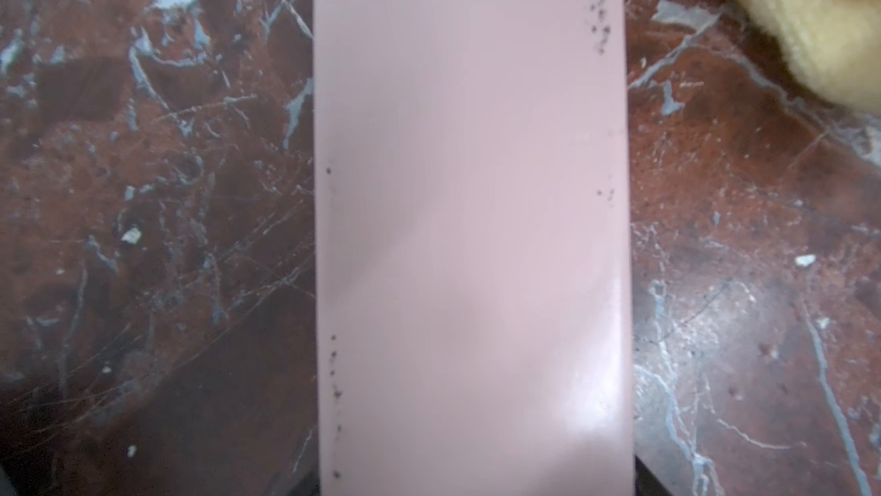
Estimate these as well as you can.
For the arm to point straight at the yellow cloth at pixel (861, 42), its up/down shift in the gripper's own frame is 3.8 inches up.
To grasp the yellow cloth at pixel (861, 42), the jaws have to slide right.
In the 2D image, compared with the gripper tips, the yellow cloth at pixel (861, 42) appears higher.
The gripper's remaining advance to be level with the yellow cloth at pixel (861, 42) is 0.9 inches.
